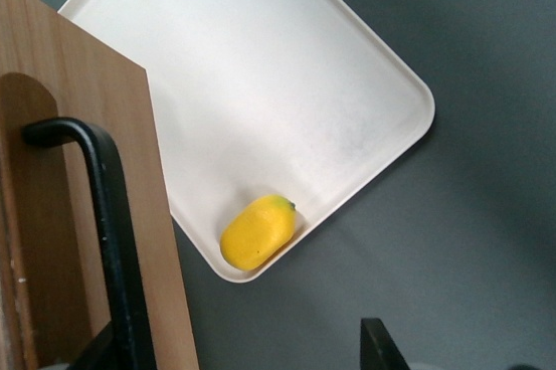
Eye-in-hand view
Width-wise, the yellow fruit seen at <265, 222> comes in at 5 cm.
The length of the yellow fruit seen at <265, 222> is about 8 cm.
